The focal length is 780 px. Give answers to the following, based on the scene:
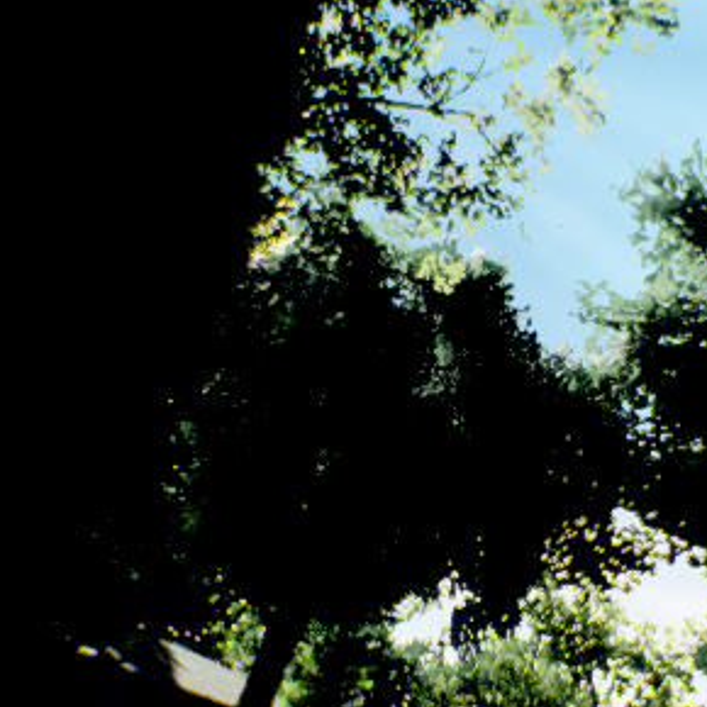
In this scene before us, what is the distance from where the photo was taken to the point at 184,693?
3979 cm

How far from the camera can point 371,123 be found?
1268cm

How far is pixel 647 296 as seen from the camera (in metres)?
28.5

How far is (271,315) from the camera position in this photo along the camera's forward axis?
35461 mm

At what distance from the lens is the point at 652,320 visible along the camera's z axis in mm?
31636

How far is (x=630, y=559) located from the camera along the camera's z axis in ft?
105
